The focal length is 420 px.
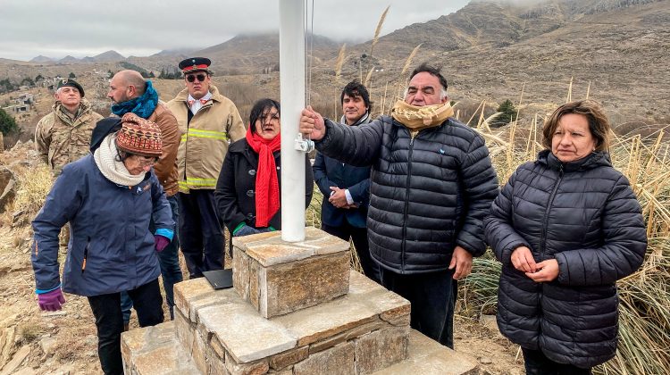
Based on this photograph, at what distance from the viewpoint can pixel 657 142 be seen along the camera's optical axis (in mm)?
2975

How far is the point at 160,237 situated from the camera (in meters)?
2.55

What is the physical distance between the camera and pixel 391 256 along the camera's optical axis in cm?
216

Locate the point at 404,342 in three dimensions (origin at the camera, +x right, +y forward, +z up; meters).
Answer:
(0.33, 1.96, -0.73)

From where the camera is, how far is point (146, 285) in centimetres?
243

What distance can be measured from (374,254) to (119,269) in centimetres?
139

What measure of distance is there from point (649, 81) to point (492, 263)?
64.7ft

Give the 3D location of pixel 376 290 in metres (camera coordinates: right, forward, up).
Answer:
(0.21, 2.08, -0.52)

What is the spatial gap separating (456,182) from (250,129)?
1.31m

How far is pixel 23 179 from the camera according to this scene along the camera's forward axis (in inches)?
318

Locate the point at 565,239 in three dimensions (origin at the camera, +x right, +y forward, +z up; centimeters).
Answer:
(94, 171, -21)

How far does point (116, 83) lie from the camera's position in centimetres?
288

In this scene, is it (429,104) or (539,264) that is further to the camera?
(429,104)

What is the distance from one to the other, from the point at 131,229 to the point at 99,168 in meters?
0.37

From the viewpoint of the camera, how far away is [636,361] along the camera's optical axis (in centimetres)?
239

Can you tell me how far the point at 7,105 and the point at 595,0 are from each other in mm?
69390

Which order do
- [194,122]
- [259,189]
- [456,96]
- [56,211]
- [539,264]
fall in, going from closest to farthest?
[539,264] < [56,211] < [259,189] < [194,122] < [456,96]

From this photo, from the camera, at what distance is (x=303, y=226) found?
1939mm

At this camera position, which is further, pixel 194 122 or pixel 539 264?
pixel 194 122

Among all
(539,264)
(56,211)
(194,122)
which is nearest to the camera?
(539,264)

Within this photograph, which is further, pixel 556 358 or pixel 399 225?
pixel 399 225

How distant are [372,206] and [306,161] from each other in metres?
0.62

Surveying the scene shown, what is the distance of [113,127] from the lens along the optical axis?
7.50 ft
